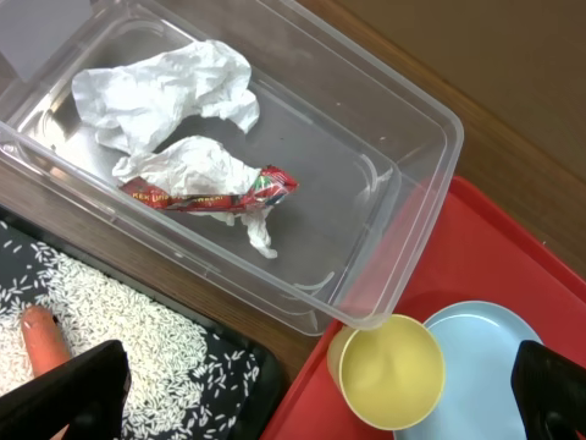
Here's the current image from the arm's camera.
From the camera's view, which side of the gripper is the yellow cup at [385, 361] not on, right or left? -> left
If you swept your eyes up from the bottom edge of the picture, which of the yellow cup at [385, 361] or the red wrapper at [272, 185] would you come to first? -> the yellow cup
